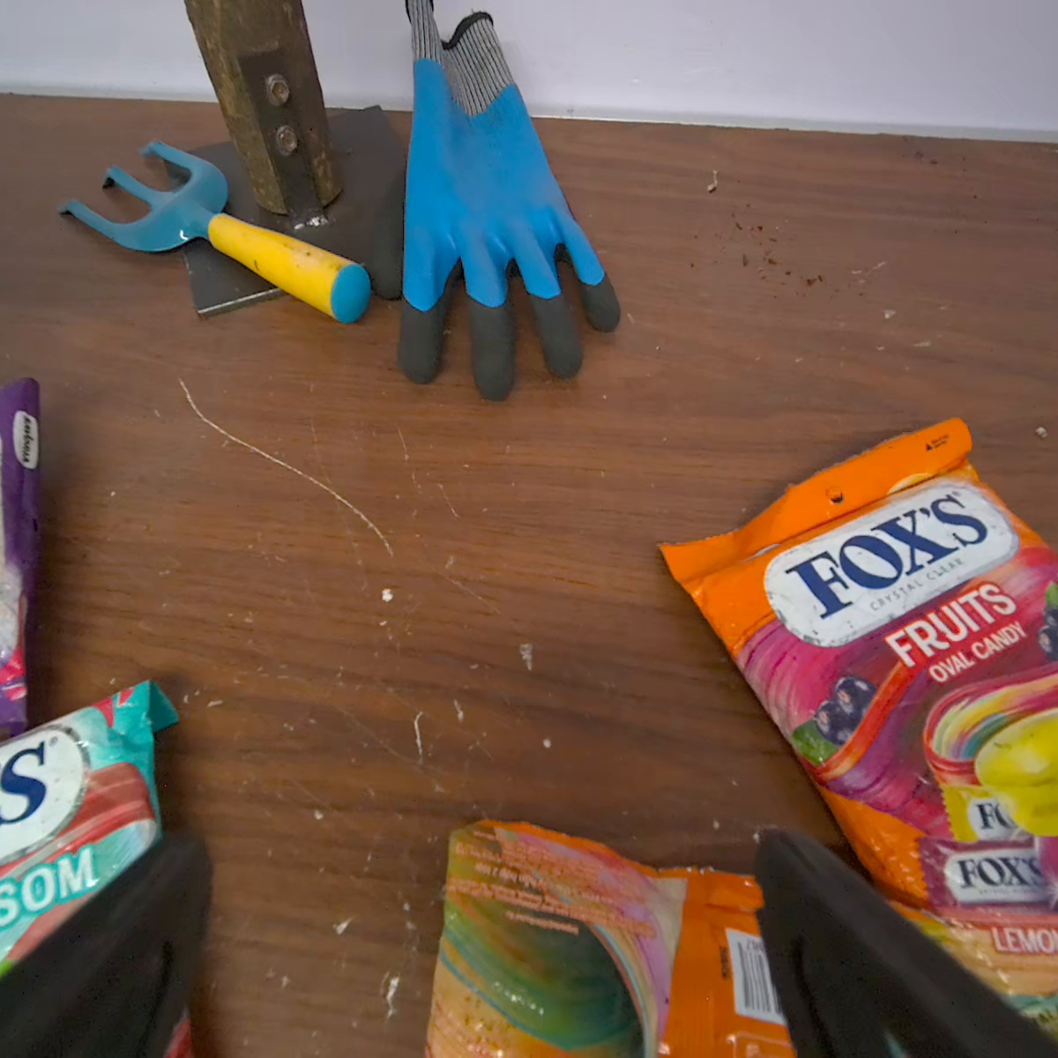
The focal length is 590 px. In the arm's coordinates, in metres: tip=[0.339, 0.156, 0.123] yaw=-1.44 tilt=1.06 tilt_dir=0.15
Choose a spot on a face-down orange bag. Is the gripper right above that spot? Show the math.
Face-down orange bag: pixel (574, 943)
Going straight down, the gripper lands at: (473, 913)
Error right in the image ≈ 0.027 m
Error up in the image ≈ -0.007 m
Image right, in the arm's axes = (cos(yaw), sin(yaw)) = (cos(-1.44), sin(-1.44)) = (0.130, -0.991)
Image up, in the arm's axes = (-sin(yaw), cos(yaw)) = (0.991, 0.130)
Move = error right · image right + error up · image up = 0.027 · (0.130, -0.991) + (-0.007) · (0.991, 0.130) = (-0.003, -0.028) m
Target = tip + move = (0.339, 0.156) + (-0.003, -0.028) = (0.336, 0.128) m
Length of the move = √((-0.003)² + (-0.028)²) = 0.028 m
Lined up (within 0.02 m)? 0.028 ≥ 0.02, so no
